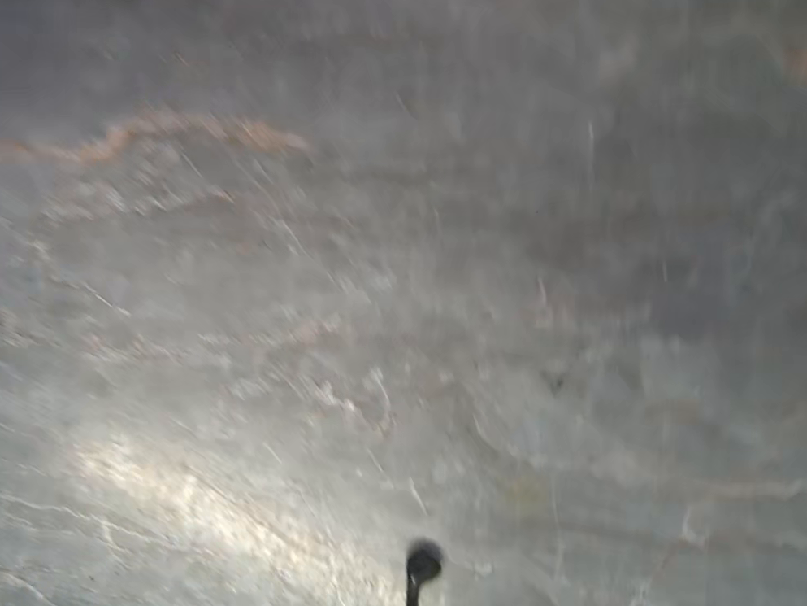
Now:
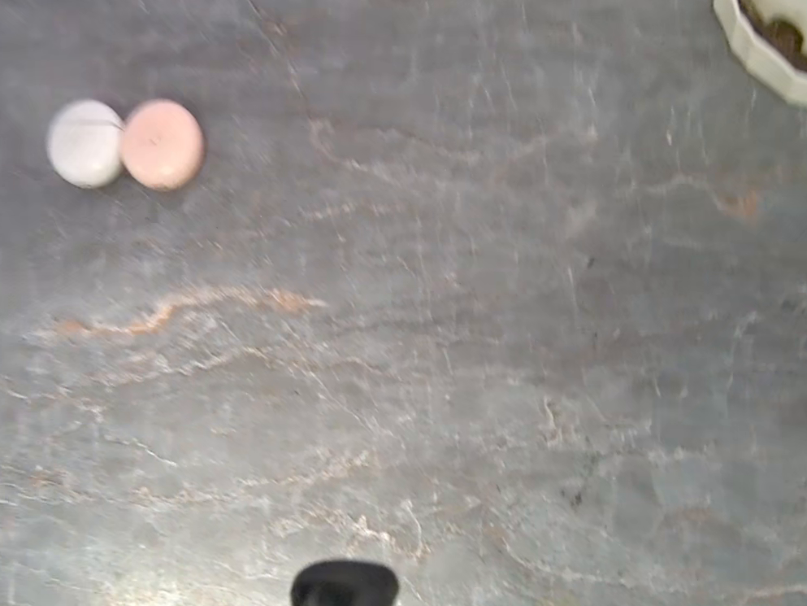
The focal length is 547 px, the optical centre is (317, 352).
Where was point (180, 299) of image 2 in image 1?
[137, 124]
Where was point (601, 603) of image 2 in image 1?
[566, 488]
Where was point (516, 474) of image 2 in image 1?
[497, 352]
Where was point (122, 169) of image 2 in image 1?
out of view
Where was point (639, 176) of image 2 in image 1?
[692, 14]
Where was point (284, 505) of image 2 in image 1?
[245, 366]
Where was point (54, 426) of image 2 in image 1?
out of view
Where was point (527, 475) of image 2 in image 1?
[509, 354]
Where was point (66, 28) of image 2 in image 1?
out of view
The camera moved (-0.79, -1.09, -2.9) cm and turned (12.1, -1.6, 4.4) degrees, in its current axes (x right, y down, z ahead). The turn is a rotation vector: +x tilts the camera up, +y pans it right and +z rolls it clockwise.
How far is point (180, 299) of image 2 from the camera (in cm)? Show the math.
Same point in image 1: (137, 124)
Lens distortion: small, but non-square pixels can throw off triangulation
Depth ≈ 32.8 cm
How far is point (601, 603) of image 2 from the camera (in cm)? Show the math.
Same point in image 1: (566, 488)
Lens distortion: small, but non-square pixels can throw off triangulation
Depth ≈ 26.3 cm
